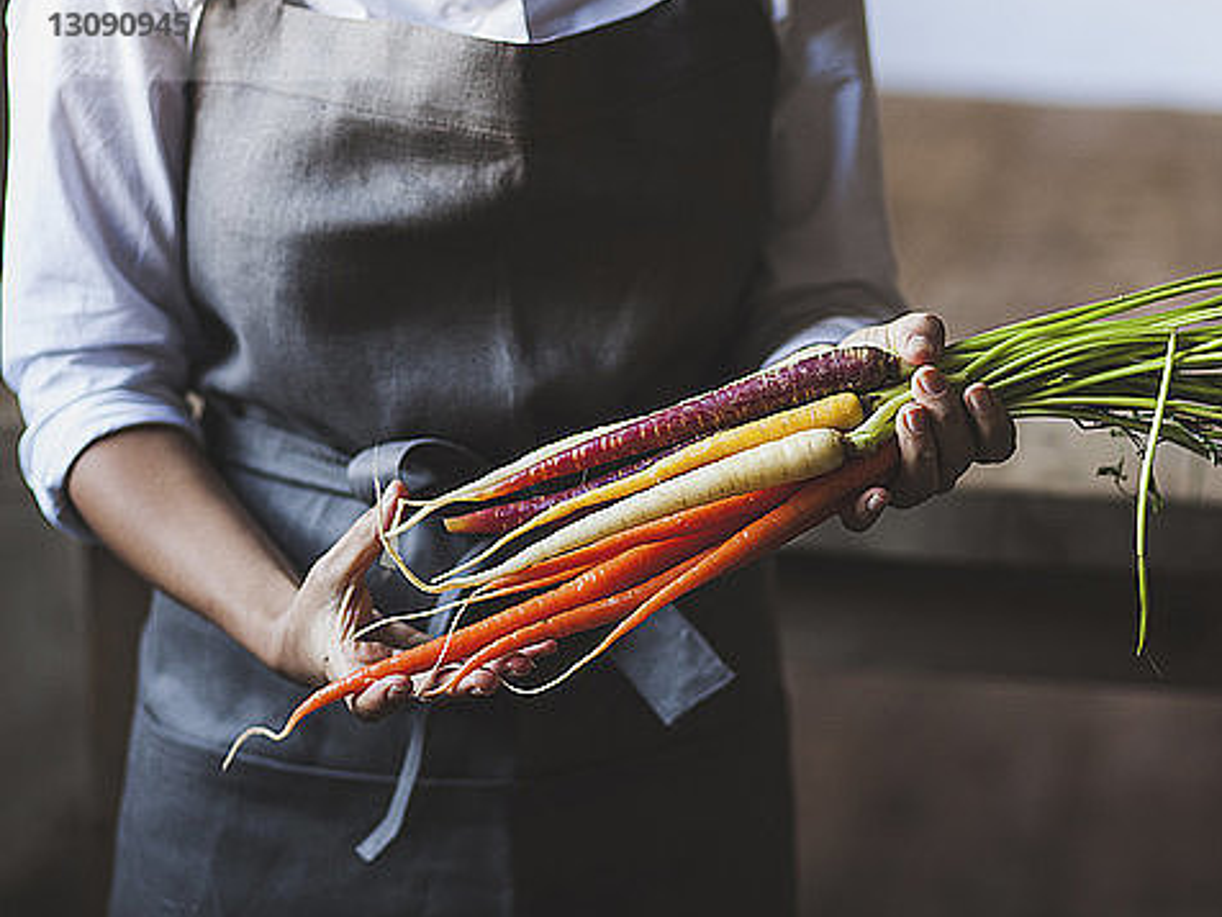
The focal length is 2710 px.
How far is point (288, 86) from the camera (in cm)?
111.7
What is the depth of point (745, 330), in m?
1.256
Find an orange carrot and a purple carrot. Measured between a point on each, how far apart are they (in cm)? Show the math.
Orange carrot: pixel (491, 625), depth ≈ 110.0 cm
Purple carrot: pixel (712, 414), depth ≈ 110.1 cm
Offset in the image plane ≈ 12.4 cm
Depth offset = 110.1 − 110.0 = 0.1 cm
Total distance = √(offset in the image plane² + depth offset²) = √(12.4² + 0.1²) = 12.4 cm
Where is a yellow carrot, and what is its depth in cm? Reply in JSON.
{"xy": [676, 463], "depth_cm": 109.5}
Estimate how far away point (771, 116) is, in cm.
123.8
